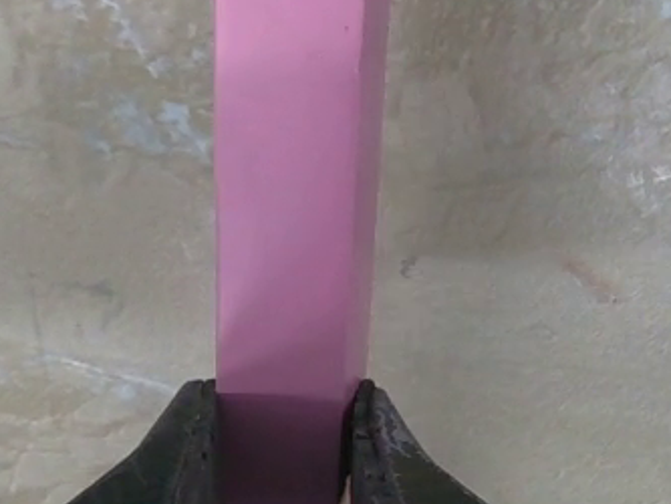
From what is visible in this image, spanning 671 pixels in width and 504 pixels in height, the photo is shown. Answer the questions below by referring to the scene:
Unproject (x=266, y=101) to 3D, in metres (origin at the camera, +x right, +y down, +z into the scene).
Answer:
(-0.009, -0.019, 0.112)

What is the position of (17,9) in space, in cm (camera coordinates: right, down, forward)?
(-6.4, -4.9, 17.2)

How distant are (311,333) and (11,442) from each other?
0.440 ft

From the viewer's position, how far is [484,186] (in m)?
0.17

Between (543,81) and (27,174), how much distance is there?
109mm

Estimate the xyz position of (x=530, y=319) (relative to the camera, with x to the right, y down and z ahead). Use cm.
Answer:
(4.0, 1.4, 18.3)

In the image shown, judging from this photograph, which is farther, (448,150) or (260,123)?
(448,150)

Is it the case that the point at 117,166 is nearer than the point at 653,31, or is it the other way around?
the point at 653,31

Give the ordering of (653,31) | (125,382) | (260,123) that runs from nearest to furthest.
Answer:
(260,123) → (653,31) → (125,382)

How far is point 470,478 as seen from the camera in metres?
0.20

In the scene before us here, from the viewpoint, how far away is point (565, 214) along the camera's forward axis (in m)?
0.17

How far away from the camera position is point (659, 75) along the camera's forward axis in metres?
0.16

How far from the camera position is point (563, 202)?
0.559 feet

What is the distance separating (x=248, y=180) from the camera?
11.7 centimetres

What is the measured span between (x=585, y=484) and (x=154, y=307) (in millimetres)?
105

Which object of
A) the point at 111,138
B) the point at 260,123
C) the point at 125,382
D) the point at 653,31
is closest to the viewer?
the point at 260,123

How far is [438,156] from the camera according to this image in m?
0.17

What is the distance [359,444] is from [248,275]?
2.8cm

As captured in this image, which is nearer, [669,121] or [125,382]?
[669,121]

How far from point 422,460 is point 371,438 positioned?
0.041ft

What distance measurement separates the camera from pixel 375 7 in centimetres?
11.3

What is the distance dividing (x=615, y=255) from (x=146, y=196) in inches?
3.81

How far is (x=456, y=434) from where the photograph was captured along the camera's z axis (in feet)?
0.65
